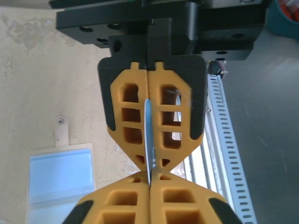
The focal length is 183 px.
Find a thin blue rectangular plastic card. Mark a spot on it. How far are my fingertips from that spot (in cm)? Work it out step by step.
Where the fingertips would meet: pixel (149, 177), depth ≈ 9.4 cm
Thin blue rectangular plastic card: pixel (148, 140), depth ≈ 8.7 cm
Ahead = object depth - fingertip depth = 8.7 - 9.4 = -0.7 cm
Right of the fingertips ≈ 0.0 cm
Down from the fingertips ≈ -2.0 cm
Straight-line distance = sqrt(ahead^2 + right^2 + down^2) = sqrt((-0.7)^2 + 0.0^2 + (-2.0)^2) = 2.1 cm
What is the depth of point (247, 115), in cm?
43.8
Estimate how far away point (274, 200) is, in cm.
36.3
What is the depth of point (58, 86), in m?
0.369
